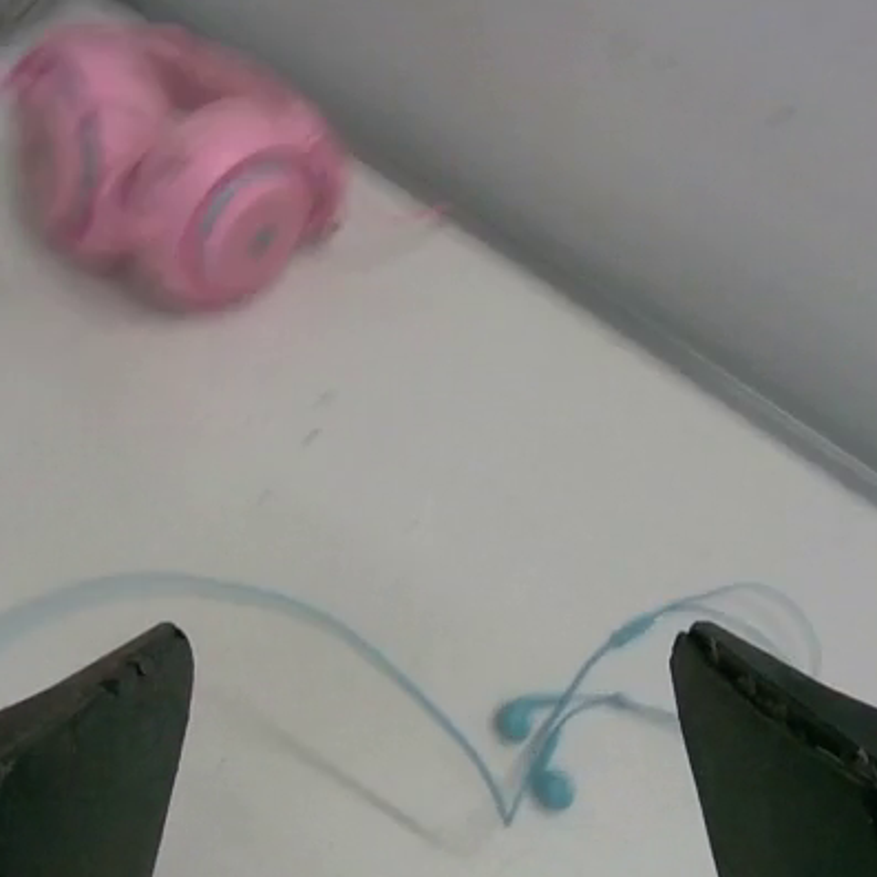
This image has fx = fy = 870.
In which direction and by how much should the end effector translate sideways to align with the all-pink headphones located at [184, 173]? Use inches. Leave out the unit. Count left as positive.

+4.5

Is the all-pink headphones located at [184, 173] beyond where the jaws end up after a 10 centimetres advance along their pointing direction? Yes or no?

Yes

